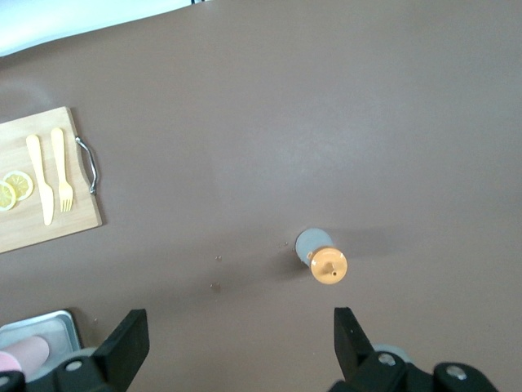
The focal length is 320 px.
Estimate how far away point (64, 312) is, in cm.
60.5
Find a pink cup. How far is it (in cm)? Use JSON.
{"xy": [26, 354], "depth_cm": 53.1}
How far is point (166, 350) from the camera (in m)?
0.627
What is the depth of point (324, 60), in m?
0.598
